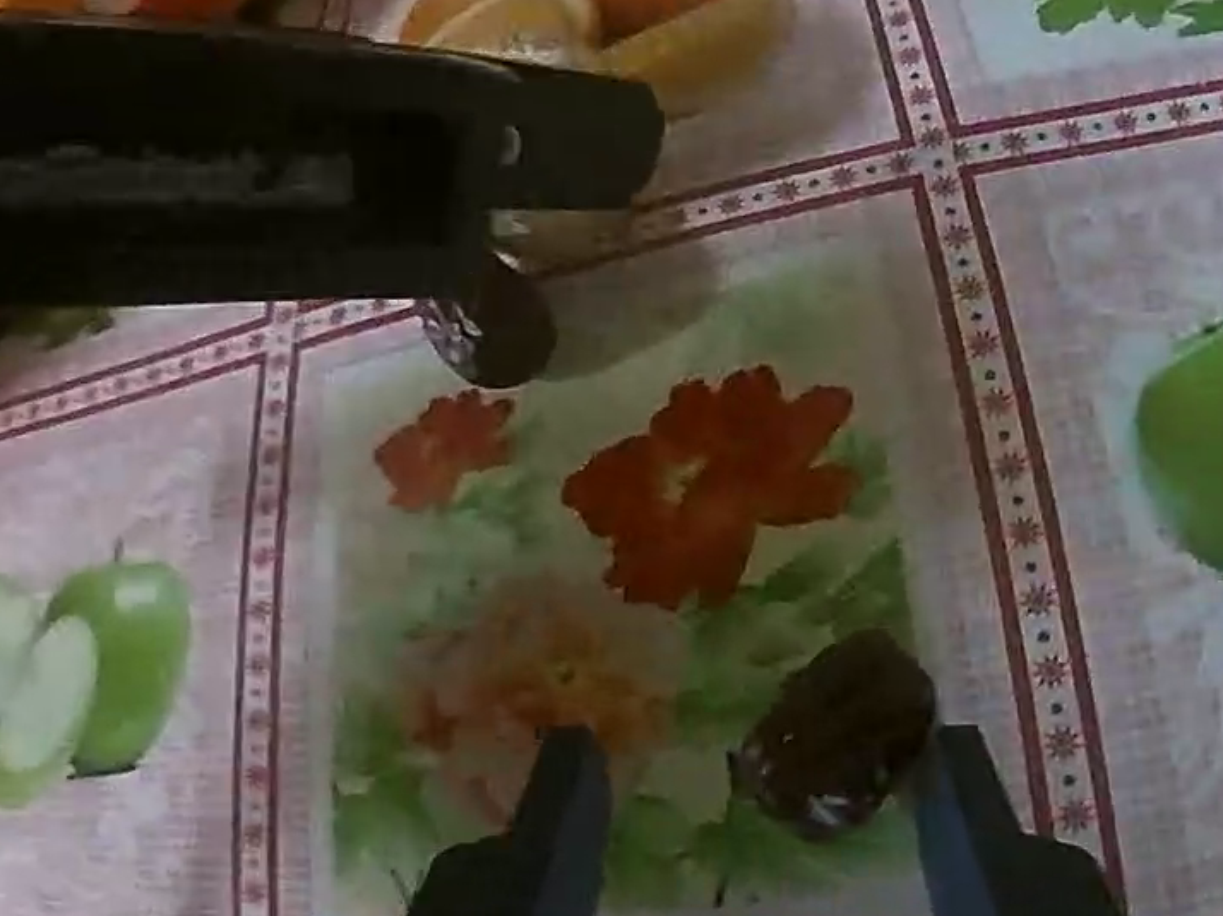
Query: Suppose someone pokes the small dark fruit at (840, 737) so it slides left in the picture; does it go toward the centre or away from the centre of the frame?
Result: toward the centre
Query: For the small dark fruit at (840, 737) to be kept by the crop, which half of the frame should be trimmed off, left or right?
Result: left
